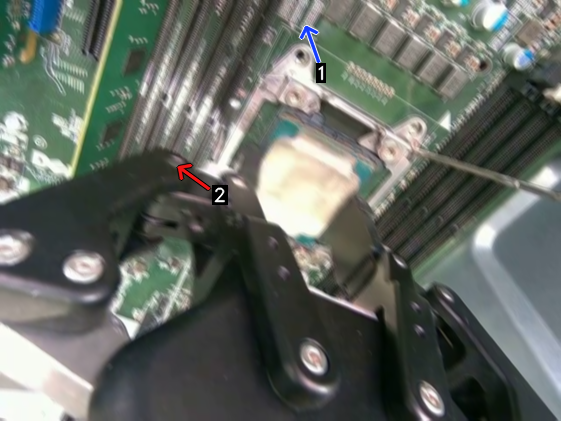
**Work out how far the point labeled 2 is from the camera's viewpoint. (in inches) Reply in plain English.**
The distance between the lens and the point labeled 2 is 4.1 inches.

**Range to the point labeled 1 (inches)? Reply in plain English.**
The estimated depth of the point labeled 1 from the camera is 4.9 inches.

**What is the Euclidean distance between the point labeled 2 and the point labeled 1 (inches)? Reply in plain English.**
The 3D distance between the point labeled 2 and the point labeled 1 comes to 2.7 inches.

